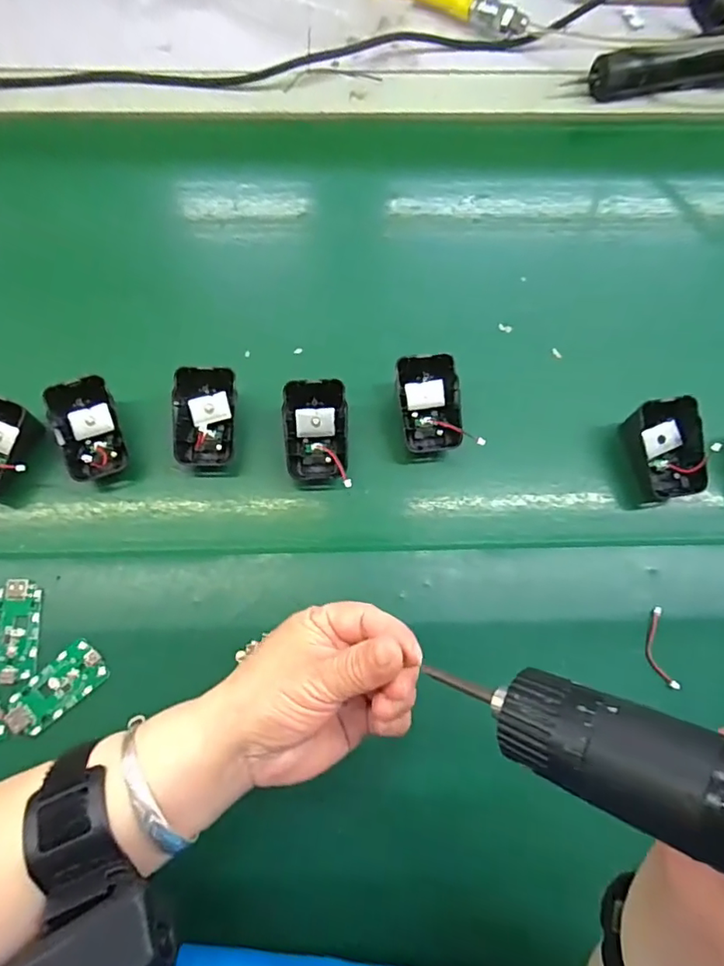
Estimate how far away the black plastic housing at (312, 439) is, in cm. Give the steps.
Opposite edges: (312, 380), (318, 487)
True size ~ 7.6 cm
Apparent size = sqrt((318 - 312)**2 + (487 - 380)**2) = 107 px
Focal length ~ 540 px
Distance = focal length * true size / apparent size = 540 * 7.6 / 107 = 38.4 cm
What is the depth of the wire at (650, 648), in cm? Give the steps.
Opposite edges: (653, 607), (674, 690)
True size ~ 5.8 cm
Apparent size = sqrt((674 - 653)**2 + (690 - 607)**2) = 86 px
Distance = focal length * true size / apparent size = 540 * 5.8 / 86 = 36.4 cm
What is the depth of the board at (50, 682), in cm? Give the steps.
Opposite edges: (8, 730), (100, 652)
True size ~ 7.8 cm
Apparent size = sqrt((100 - 8)**2 + (730 - 652)**2) = 121 px
Distance = focal length * true size / apparent size = 540 * 7.8 / 121 = 34.8 cm
